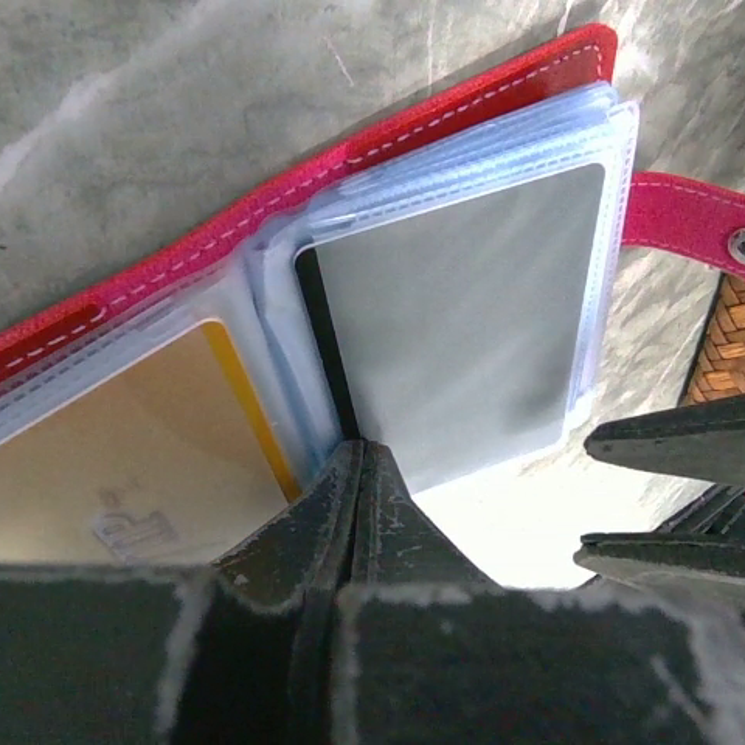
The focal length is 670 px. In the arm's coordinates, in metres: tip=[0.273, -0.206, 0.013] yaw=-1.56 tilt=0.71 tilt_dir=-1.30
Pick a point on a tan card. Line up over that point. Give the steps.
Tan card: at (142, 480)
Spot straight below the gripper: (349, 438)
Gap right in the image ~ -0.048 m
Gap up in the image ~ 0.032 m (measured parallel to the ground, though from here the point appears below the landing spot)
Image right, in the arm's axes = (cos(yaw), sin(yaw)) = (cos(-1.56), sin(-1.56)) = (0.011, -1.000)
Image up, in the arm's axes = (-sin(yaw), cos(yaw)) = (1.000, 0.011)
Move = gap right * image right + gap up * image up = -0.048 * (0.011, -1.000) + 0.032 * (1.000, 0.011) = (0.031, 0.048) m
New position = tip + move = (0.273, -0.206) + (0.031, 0.048) = (0.304, -0.158) m
Length of the move = sqrt(0.031**2 + 0.048**2) = 0.057 m
Lined up to begin with (within 0.02 m)? 0.057 >= 0.02, so no
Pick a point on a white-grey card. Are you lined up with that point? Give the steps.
White-grey card: at (452, 283)
Spot straight below the gripper: (349, 438)
Gap right in the image ~ 0.012 m
Gap up in the image ~ 0.046 m
Image right, in the arm's axes = (cos(yaw), sin(yaw)) = (cos(-1.56), sin(-1.56)) = (0.011, -1.000)
Image up, in the arm's axes = (-sin(yaw), cos(yaw)) = (1.000, 0.011)
Move = gap right * image right + gap up * image up = 0.012 * (0.011, -1.000) + 0.046 * (1.000, 0.011) = (0.046, -0.011) m
New position = tip + move = (0.273, -0.206) + (0.046, -0.011) = (0.319, -0.217) m
Length of the move = sqrt(0.046**2 + (-0.011)**2) = 0.047 m
Lined up (within 0.02 m)? 0.047 >= 0.02, so no
